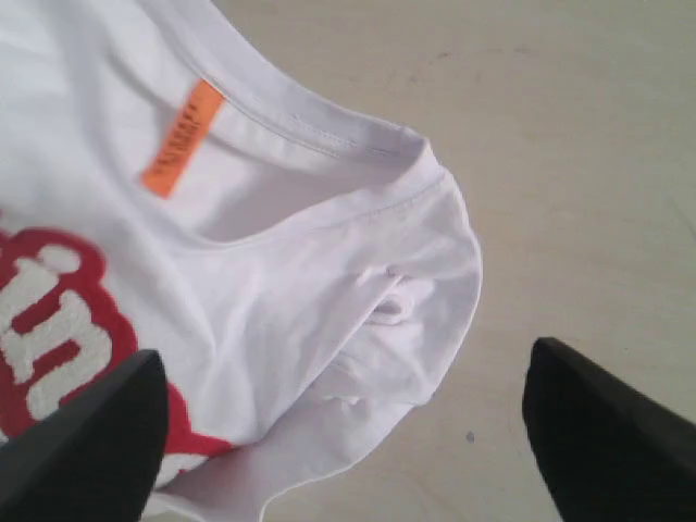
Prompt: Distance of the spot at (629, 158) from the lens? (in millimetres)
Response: approximately 318 mm

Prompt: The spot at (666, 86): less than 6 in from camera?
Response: no

